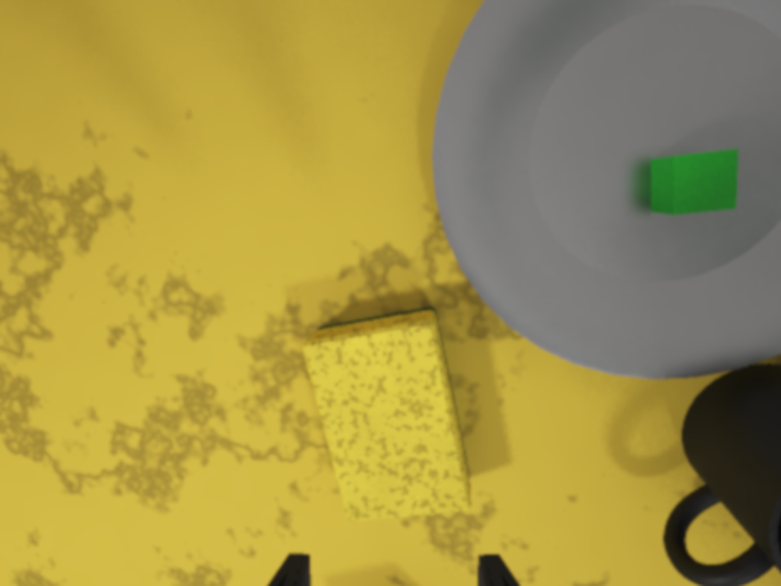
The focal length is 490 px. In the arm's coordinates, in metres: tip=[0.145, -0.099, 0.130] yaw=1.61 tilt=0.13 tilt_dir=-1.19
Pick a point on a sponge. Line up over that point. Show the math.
Sponge: pixel (390, 416)
Going straight down, the gripper lands at: (419, 408)
Error right in the picture ≈ -0.015 m
Error up in the picture ≈ -0.005 m
Picture right, in the arm's axes = (cos(yaw), sin(yaw)) = (cos(1.61), sin(1.61)) = (-0.039, 0.999)
Picture up, in the arm's axes = (-sin(yaw), cos(yaw)) = (-0.999, -0.039)
Move = error right × picture right + error up × picture up = -0.015 × (-0.039, 0.999) + (-0.005) × (-0.999, -0.039) = (0.006, -0.015) m
Target = tip + move = (0.145, -0.099) + (0.006, -0.015) = (0.151, -0.114) m
Length of the move = √(0.006² + (-0.015)²) = 0.016 m
Lined up before moving (within 0.02 m)? 0.016 < 0.02, so yes
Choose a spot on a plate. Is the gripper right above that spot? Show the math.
Plate: pixel (668, 85)
Going straight down, the gripper lands at: (419, 408)
Error right in the picture ≈ 0.115 m
Error up in the picture ≈ 0.157 m
Picture right, in the arm's axes = (cos(yaw), sin(yaw)) = (cos(1.61), sin(1.61)) = (-0.039, 0.999)
Picture up, in the arm's axes = (-sin(yaw), cos(yaw)) = (-0.999, -0.039)
Move = error right × picture right + error up × picture up = 0.115 × (-0.039, 0.999) + 0.157 × (-0.999, -0.039) = (-0.161, 0.109) m
Target = tip + move = (0.145, -0.099) + (-0.161, 0.109) = (-0.016, 0.010) m
Length of the move = √((-0.161)² + 0.109²) = 0.194 m
Lined up (within 0.02 m)? 0.194 ≥ 0.02, so no
